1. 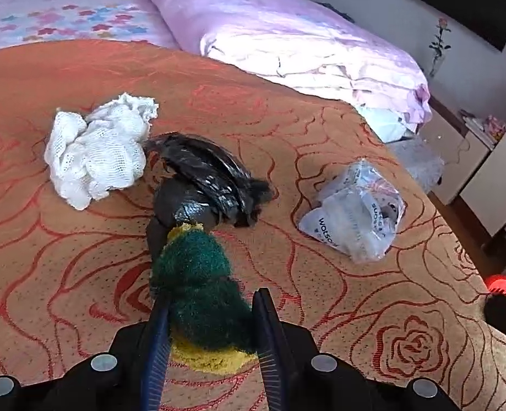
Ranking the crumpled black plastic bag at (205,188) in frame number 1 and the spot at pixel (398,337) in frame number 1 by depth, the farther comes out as the spot at pixel (398,337) in frame number 1.
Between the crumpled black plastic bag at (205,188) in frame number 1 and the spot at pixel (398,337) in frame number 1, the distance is 14.4 cm.
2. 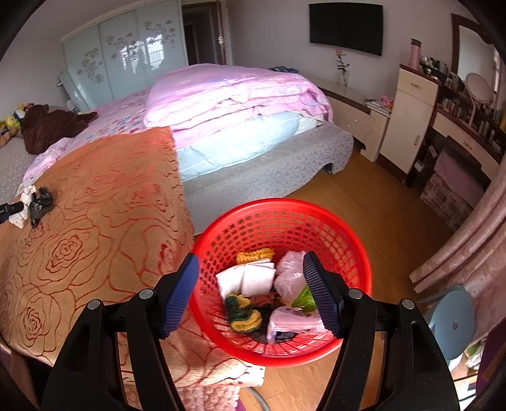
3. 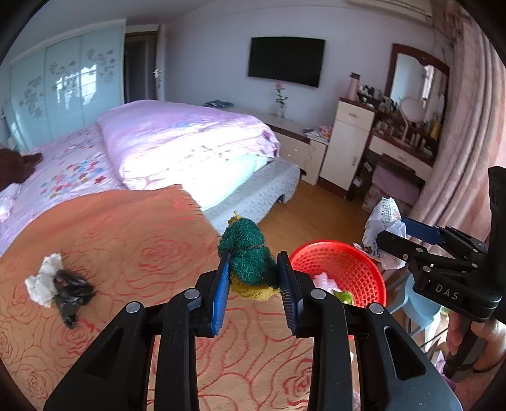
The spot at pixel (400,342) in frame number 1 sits 18.0 cm from the camera.
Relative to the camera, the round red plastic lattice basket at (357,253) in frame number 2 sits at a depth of 20.2 cm.
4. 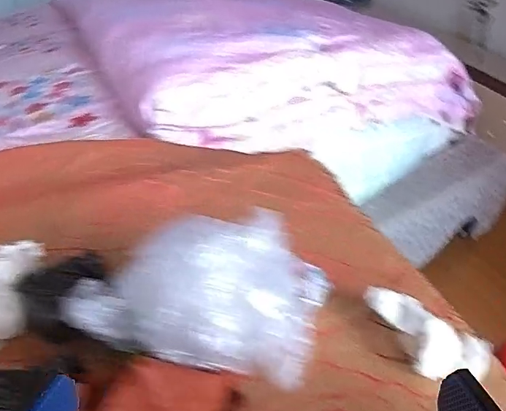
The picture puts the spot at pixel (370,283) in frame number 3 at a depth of 32.6 cm.
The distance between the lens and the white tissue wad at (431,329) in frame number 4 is 24.4 cm.
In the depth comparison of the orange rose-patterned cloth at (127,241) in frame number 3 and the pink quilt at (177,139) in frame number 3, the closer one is the orange rose-patterned cloth.
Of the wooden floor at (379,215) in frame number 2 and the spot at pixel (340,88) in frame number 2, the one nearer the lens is the wooden floor at (379,215) in frame number 2.
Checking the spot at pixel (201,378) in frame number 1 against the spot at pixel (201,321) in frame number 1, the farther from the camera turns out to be the spot at pixel (201,378) in frame number 1.
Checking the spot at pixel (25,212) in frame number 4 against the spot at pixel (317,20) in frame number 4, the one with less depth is the spot at pixel (25,212) in frame number 4.
